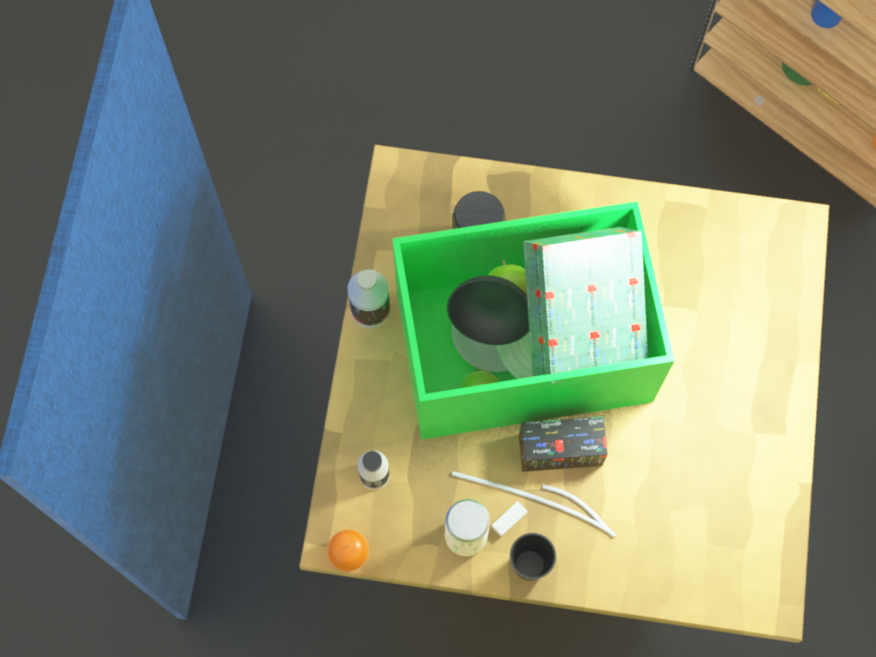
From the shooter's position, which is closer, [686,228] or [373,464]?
[373,464]

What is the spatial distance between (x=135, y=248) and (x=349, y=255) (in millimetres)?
1142

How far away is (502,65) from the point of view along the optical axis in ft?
11.549

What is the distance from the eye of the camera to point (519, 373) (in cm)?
225.8

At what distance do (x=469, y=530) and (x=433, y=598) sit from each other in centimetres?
102.1

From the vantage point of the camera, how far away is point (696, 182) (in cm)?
341.8

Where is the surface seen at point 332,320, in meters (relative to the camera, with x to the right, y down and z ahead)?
(-0.244, -0.018, 3.301)

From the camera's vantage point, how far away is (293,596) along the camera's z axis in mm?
3094

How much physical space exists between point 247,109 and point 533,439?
157.7 cm

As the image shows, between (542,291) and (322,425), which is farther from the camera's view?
(322,425)

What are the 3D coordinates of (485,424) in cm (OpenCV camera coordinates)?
(7.6, 15.2, 226.3)

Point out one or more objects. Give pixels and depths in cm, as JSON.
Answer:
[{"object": "cup", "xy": [532, 556], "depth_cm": 222.0}, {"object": "can", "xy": [466, 527], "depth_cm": 211.6}]

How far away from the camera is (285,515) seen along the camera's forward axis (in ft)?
10.342

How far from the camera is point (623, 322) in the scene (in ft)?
6.973

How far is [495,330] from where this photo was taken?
2207mm

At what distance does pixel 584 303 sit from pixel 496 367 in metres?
0.266

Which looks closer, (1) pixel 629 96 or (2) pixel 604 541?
(2) pixel 604 541

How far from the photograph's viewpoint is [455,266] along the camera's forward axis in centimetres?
228.9
